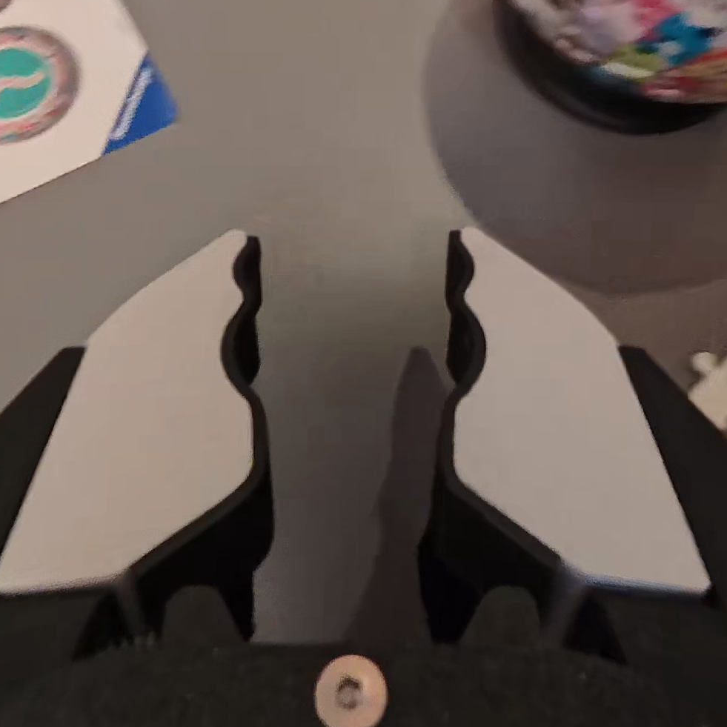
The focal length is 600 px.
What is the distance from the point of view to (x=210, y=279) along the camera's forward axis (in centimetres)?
10.6

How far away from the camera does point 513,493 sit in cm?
7.3

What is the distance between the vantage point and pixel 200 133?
189 mm

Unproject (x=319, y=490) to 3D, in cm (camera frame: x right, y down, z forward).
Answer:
(-1.3, 3.4, 17.5)

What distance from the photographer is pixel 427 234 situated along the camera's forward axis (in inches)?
7.32

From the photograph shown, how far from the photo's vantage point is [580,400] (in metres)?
0.084

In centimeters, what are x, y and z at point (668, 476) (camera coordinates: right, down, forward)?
(3.6, 1.3, 7.4)

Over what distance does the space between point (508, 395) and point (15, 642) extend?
6.2 centimetres

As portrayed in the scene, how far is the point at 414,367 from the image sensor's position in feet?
0.590

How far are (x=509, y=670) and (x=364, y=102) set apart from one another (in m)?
0.179

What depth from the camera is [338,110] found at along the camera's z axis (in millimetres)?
191

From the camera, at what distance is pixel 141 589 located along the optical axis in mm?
66

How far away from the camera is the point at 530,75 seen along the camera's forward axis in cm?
19.4

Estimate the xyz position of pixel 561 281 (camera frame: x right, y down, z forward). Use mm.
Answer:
(62, -27, 185)
